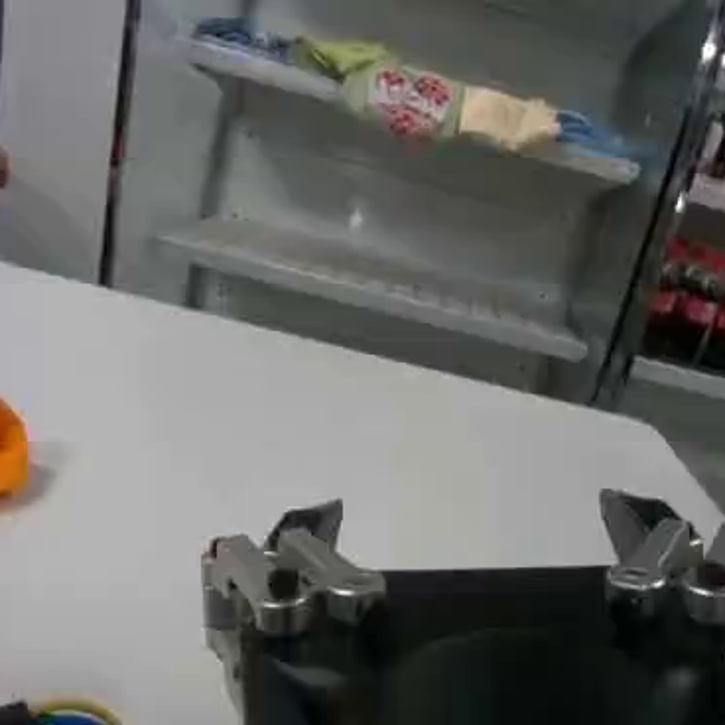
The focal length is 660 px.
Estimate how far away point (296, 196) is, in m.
1.60
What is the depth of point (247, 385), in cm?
53.3
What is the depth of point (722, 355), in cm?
136.4
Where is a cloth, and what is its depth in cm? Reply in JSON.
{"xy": [507, 121], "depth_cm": 121.2}
